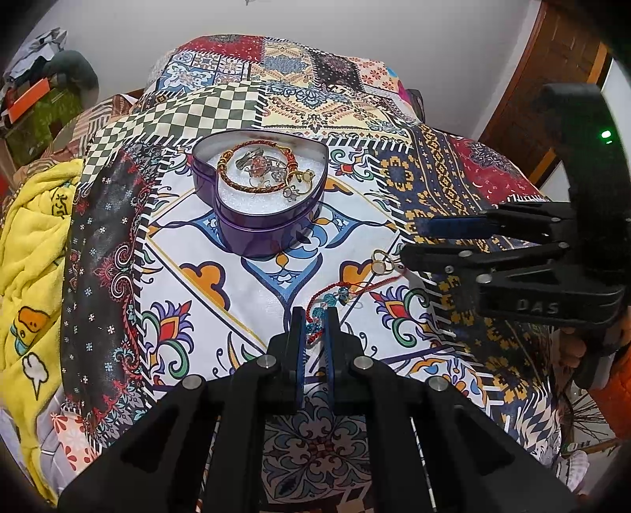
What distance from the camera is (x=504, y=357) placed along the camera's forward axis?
12.1 cm

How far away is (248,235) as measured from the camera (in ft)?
0.41

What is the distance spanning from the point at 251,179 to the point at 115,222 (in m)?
0.12

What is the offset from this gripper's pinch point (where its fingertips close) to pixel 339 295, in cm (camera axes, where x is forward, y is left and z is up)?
(0.4, -1.3, 1.2)

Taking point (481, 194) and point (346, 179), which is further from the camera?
point (481, 194)

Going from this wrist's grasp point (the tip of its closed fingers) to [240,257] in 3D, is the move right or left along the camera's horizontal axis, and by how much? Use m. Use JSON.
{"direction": "left", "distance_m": 0.044}

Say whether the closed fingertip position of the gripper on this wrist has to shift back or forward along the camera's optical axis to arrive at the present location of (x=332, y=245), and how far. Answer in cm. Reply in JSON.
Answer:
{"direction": "forward", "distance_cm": 2.6}

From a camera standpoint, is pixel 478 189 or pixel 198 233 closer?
pixel 198 233

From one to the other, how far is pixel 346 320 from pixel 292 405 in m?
0.07

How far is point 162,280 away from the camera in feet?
0.40

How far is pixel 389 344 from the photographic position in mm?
119

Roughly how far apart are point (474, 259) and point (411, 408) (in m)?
0.08

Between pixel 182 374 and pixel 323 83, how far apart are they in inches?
25.23

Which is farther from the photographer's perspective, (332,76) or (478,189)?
(332,76)

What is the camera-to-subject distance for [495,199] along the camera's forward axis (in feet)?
0.77

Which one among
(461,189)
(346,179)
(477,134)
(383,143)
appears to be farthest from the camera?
(477,134)

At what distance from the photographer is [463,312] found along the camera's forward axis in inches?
5.76

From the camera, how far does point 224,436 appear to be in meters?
0.04

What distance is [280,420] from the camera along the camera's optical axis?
0.09m

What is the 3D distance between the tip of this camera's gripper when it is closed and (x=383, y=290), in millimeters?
46

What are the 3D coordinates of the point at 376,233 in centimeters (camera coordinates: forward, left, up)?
(17.4, -4.4, 1.5)

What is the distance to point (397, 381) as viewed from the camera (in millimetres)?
67

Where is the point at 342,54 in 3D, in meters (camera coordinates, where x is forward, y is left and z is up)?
(1.071, -0.157, 1.188)

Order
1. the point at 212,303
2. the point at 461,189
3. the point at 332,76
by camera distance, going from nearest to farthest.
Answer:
the point at 212,303 → the point at 461,189 → the point at 332,76

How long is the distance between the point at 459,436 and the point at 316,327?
0.287ft

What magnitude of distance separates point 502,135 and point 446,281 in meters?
2.09

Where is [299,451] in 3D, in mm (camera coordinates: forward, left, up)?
(82, 8, -88)
